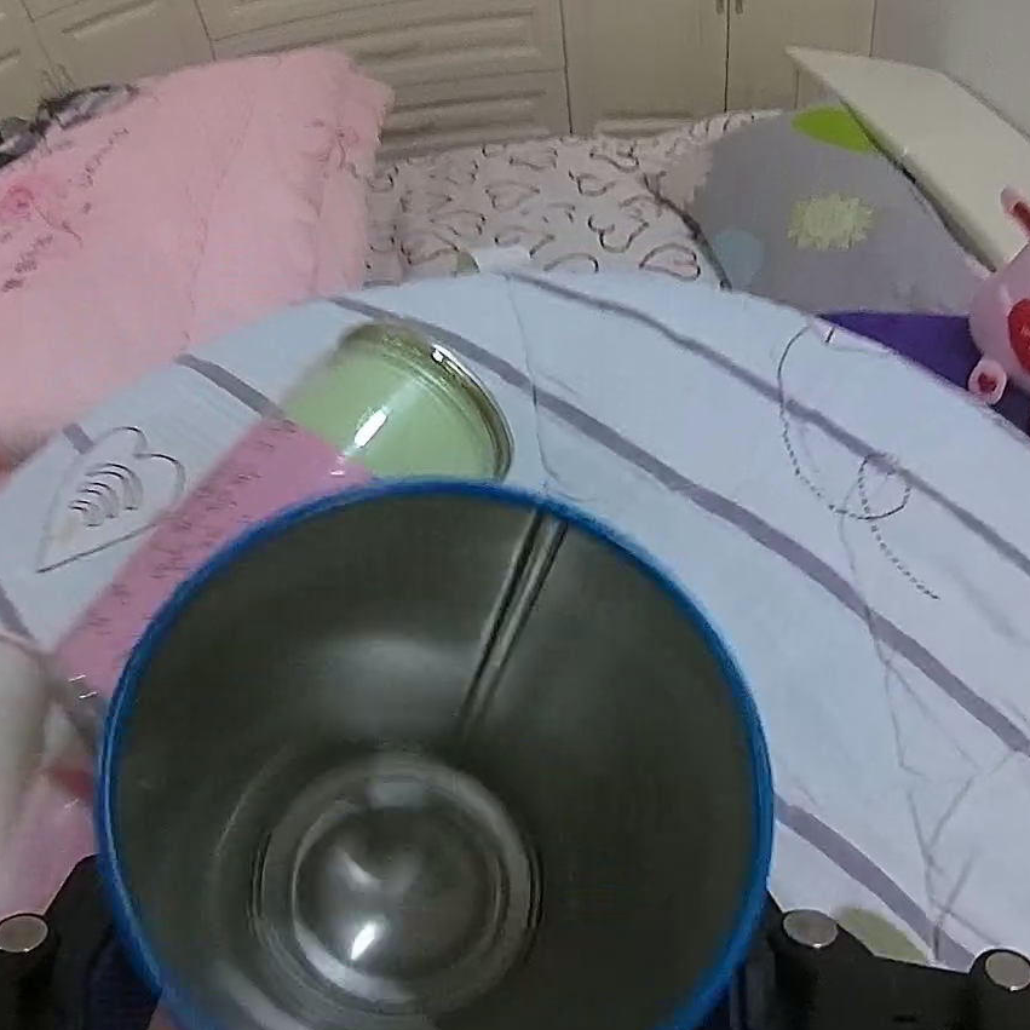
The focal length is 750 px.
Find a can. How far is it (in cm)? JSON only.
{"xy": [385, 398], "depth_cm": 19.5}
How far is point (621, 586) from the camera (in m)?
0.10
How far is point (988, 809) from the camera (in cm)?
16.0
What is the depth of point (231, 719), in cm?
10.0
